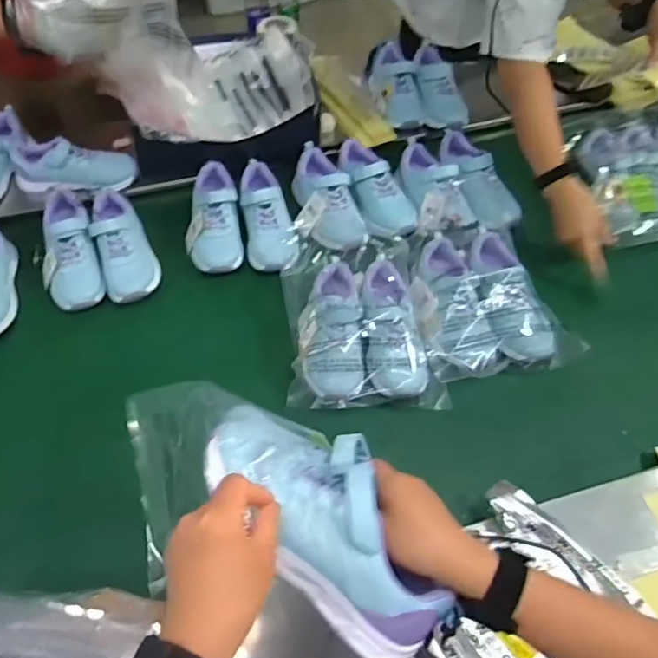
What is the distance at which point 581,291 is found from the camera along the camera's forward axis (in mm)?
1011

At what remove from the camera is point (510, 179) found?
1079 millimetres

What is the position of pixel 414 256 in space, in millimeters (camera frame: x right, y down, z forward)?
(142, -124, 973)

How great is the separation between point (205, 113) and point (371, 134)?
36.0 cm

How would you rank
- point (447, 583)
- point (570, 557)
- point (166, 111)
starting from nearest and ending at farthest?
1. point (447, 583)
2. point (570, 557)
3. point (166, 111)

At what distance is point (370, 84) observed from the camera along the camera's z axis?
1294 mm

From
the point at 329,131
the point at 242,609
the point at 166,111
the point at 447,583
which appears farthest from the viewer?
the point at 329,131

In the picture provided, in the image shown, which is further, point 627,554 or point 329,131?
point 329,131

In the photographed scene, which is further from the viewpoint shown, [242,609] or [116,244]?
[116,244]

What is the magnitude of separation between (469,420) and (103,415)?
57.0 cm

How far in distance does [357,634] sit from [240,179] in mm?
831

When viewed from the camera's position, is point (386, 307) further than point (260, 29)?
No

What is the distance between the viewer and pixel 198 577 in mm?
330

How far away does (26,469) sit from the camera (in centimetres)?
75.8

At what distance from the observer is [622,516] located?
2.439 ft

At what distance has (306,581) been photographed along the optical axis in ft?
1.374

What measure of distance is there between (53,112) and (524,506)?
46.45 inches

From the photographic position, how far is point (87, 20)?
743 millimetres

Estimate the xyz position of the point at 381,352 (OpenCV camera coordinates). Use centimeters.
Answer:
(7.4, 3.7, 83.8)

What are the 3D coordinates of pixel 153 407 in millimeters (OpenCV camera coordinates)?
(-215, 96, 640)

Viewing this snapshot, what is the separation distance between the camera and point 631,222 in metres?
1.006

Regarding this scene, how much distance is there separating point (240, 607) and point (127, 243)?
743mm

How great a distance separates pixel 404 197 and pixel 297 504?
0.753m
